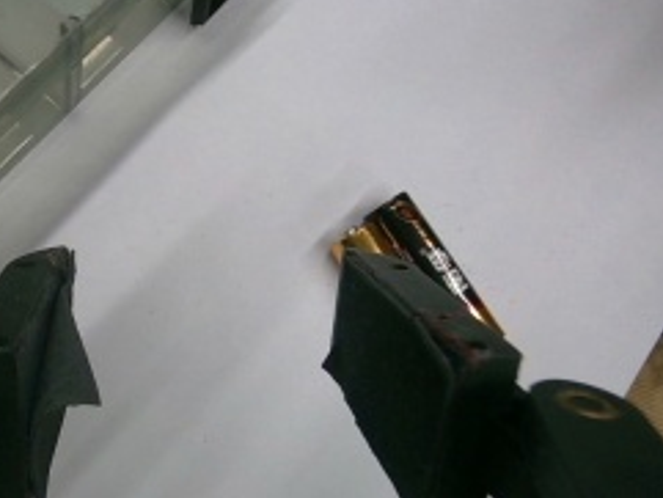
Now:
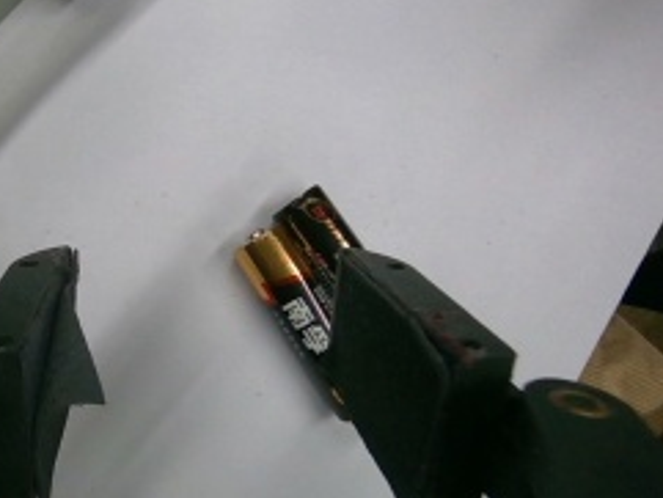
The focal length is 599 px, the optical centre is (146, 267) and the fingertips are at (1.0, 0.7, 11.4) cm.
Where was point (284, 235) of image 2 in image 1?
[376, 232]
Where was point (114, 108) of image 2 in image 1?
[229, 120]
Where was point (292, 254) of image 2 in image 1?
[383, 249]
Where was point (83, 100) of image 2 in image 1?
[203, 112]
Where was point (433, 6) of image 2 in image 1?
[506, 43]
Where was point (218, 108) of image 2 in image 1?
[318, 123]
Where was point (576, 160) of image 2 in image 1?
[632, 184]
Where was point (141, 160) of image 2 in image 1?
[251, 165]
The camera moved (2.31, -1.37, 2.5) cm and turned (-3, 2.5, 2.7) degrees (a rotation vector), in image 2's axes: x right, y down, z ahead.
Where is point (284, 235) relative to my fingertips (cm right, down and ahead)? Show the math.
Same point in image 1: (376, 232)
Lens distortion: small
With the camera's turn undone = (376, 232) rotated by (3, -2.5, -2.7) degrees = (345, 191)
Parallax in x = 345 - 284 = 61 px
Pixels from centre = 345 - 146 = 199 px
Depth = (focal length × move right - pixels from centre × move ahead) / parallax = (599 × 2.31 - 199 × 2.5) / 61 = (1383.69 - 497.5) / 61 = 886.19 / 61 = 14.5 cm
Right of the camera = (x - centre x) × depth / focal length = (284 - 146) × 14.5 / 599 = 3.3 cm
Down from the camera = (y - centre y) × depth / focal length = (235 - 267) × 14.5 / 599 = -0.8 cm
From the fingertips = (right, down, depth) - fingertips = (3.3, -0.8, 14.5) - (1.0, 0.7, 11.4) = (2.3, -1.5, 3.1) cm
Between the fingers? no
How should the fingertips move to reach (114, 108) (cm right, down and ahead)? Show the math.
Same point in image 1: (229, 120)
Lens distortion: small
With the camera's turn undone = (229, 120) rotated by (3, -2.5, -2.7) degrees = (196, 84)
Parallax in x = 196 - 114 = 82 px
Pixels from centre = 196 - 146 = 50 px
Depth = (focal length × move right - pixels from centre × move ahead) / parallax = (599 × 2.31 - 50 × 2.5) / 82 = (1383.69 - 125) / 82 = 1258.69 / 82 = 15.3 cm
Right of the camera = (x - centre x) × depth / focal length = (114 - 146) × 15.3 / 599 = -0.8 cm
Down from the camera = (y - centre y) × depth / focal length = (108 - 267) × 15.3 / 599 = -4.1 cm
From the fingertips = (right, down, depth) - fingertips = (-0.8, -4.1, 15.3) - (1.0, 0.7, 11.4) = (-1.8, -4.8, 3.9) cm
Between the fingers? no
